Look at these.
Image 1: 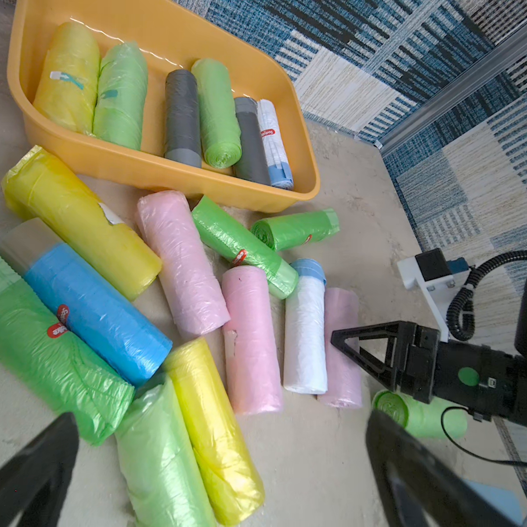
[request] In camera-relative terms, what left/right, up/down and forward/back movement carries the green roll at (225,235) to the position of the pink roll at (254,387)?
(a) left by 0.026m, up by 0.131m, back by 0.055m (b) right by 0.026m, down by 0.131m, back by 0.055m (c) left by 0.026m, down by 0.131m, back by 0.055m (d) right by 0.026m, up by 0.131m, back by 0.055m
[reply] (b) right by 0.026m, down by 0.131m, back by 0.055m
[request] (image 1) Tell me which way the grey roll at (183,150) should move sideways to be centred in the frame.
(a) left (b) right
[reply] (b) right
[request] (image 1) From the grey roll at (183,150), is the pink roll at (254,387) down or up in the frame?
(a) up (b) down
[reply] (b) down
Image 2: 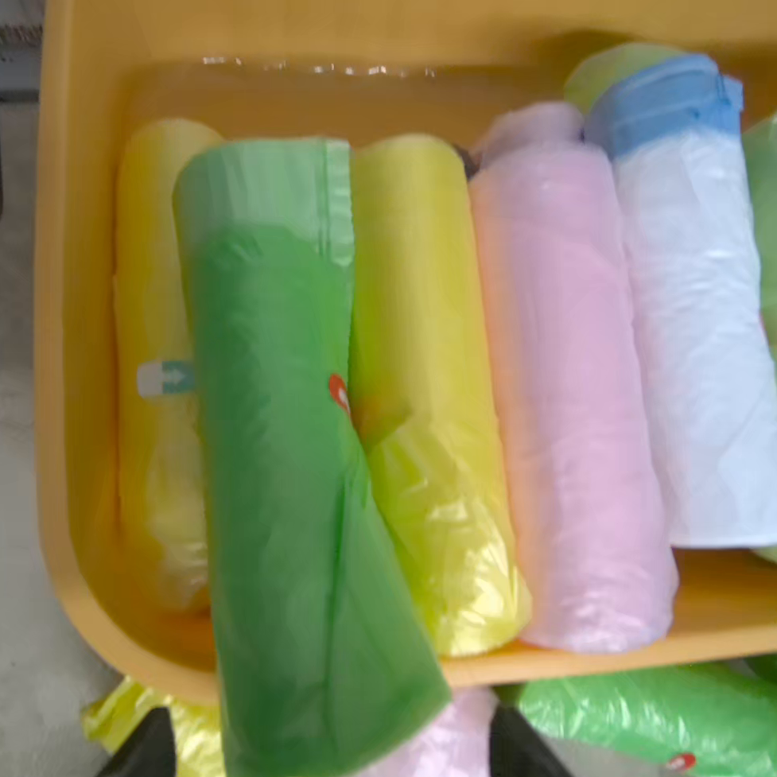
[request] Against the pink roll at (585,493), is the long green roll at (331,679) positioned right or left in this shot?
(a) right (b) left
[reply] (b) left
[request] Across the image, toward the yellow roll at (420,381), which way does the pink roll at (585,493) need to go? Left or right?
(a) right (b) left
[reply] (b) left
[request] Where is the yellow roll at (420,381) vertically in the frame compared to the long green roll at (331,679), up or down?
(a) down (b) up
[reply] (b) up
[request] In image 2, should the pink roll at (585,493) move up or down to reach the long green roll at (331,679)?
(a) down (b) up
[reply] (a) down
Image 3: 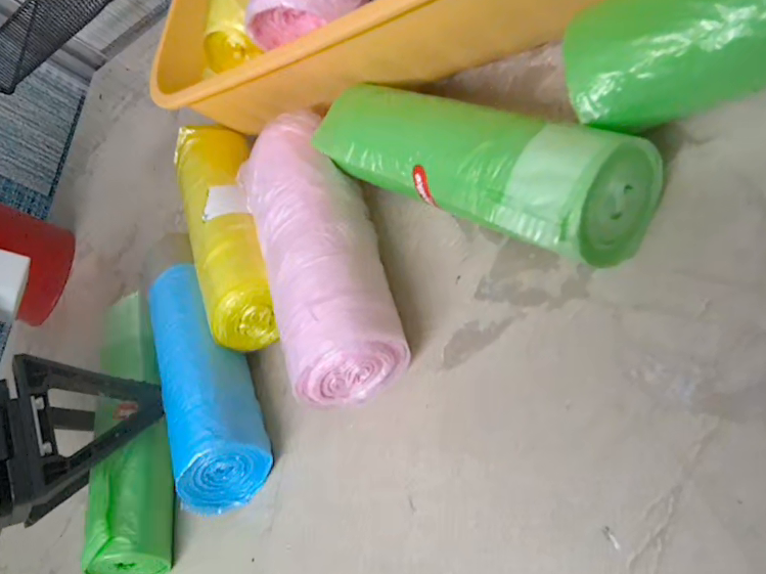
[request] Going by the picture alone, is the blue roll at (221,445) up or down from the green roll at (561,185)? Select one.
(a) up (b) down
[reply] (b) down
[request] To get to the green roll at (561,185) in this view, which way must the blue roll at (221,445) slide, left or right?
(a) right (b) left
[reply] (a) right
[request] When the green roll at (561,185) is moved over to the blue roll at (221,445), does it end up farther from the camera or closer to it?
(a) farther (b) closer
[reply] (a) farther
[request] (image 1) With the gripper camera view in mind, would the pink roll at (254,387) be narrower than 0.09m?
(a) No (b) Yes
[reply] (b) Yes
